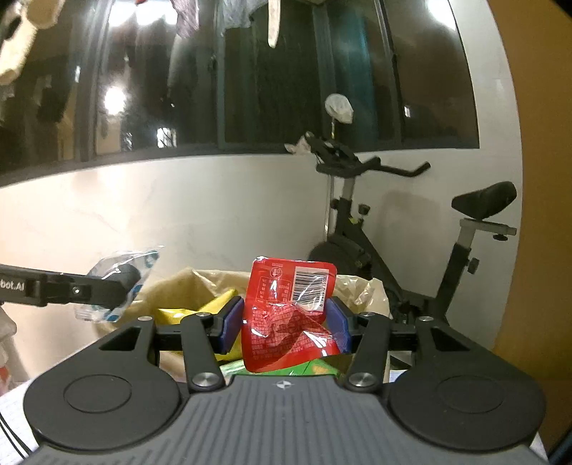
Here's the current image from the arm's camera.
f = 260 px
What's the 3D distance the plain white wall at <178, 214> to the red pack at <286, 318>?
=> roughly 113.3 centimetres
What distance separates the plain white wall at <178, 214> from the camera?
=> It's roughly 115.4 centimetres from the lens.
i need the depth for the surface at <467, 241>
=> I'd say 71.9 centimetres.
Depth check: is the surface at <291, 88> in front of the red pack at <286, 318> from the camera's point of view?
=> no
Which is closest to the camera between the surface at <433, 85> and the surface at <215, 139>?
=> the surface at <433, 85>
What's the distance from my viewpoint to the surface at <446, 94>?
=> The camera is 94.5 centimetres from the surface at <446, 94>.
